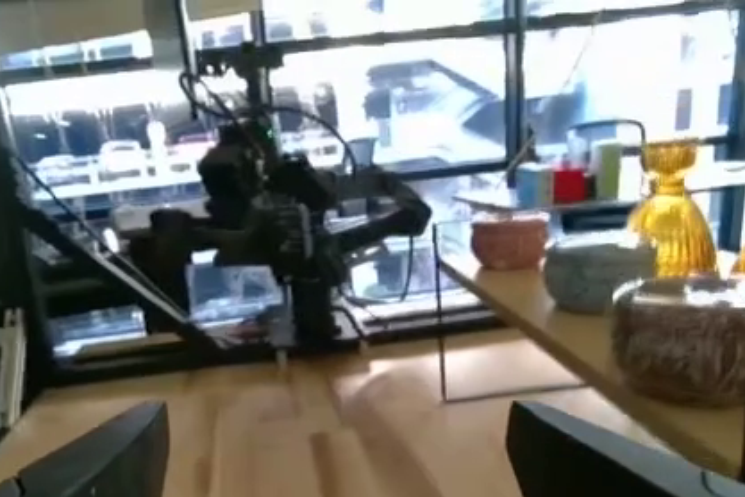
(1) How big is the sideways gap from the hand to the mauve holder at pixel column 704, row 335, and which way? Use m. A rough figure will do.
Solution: 0.14 m right, approximately.
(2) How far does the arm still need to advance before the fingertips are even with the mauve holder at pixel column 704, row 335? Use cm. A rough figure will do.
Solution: Still 9 cm.
